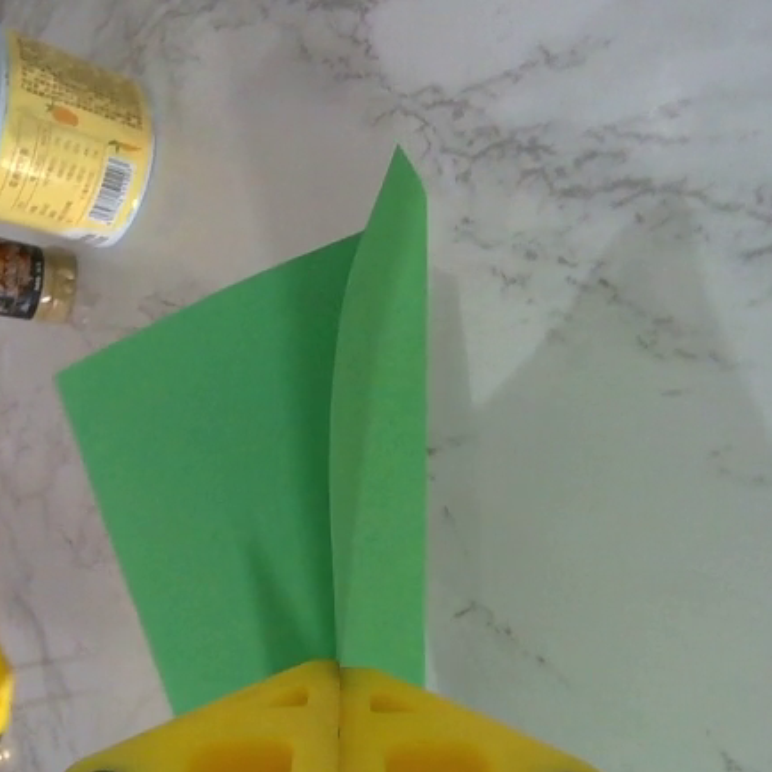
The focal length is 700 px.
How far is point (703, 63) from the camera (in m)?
0.129
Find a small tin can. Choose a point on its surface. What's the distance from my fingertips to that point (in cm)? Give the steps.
Where the fingertips would meet: at (340, 703), depth: about 9.3 cm
Small tin can: at (48, 134), depth: about 26.5 cm
Forward = object depth - fingertip depth = 26.5 - 9.3 = 17.2 cm
Right of the fingertips: about -11.0 cm
Down from the fingertips: about -15.0 cm
Straight-line distance = sqrt(forward^2 + right^2 + down^2) = sqrt(17.2^2 + (-11.0)^2 + (-15.0)^2) = 25.3 cm
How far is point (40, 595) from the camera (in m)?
0.353
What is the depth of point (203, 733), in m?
0.071
